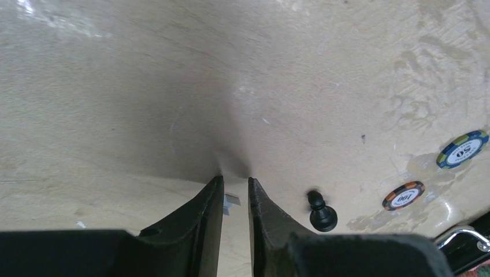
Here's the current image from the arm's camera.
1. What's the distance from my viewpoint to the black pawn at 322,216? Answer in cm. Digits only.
18.9
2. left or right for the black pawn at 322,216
right
